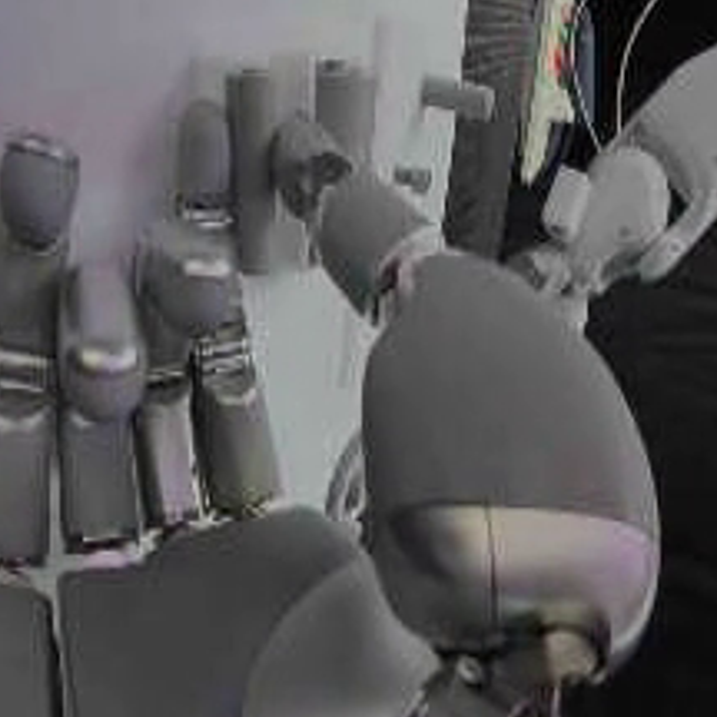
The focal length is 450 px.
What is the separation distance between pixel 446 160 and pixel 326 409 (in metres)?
0.182

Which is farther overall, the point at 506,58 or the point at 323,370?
the point at 506,58

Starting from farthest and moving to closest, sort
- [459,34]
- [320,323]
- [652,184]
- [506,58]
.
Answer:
[506,58]
[652,184]
[459,34]
[320,323]

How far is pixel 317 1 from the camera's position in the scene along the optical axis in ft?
0.503

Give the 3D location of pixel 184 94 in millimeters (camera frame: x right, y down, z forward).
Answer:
(-52, -63, 116)

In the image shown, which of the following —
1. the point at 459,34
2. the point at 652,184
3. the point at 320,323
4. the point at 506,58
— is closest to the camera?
the point at 320,323

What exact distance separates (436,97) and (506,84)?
0.278 m

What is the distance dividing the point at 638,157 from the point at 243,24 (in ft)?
1.334

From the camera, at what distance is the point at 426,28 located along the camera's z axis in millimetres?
245

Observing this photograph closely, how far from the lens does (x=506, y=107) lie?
48.1 centimetres

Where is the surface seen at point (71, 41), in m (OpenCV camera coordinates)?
(-0.069, -0.060, 0.081)

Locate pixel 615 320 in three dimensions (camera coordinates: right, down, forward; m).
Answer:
(0.965, -0.079, 1.547)

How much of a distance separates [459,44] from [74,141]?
29.9 centimetres

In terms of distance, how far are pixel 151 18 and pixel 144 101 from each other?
19 mm

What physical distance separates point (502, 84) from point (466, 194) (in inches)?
5.25

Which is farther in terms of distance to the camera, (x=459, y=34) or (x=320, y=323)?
(x=459, y=34)

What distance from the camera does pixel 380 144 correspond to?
0.226 m

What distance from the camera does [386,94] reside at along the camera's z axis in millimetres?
221

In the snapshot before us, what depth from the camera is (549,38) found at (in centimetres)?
104.0

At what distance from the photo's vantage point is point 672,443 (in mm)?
1474

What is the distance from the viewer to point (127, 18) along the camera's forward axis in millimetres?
91

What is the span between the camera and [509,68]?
45.8 centimetres
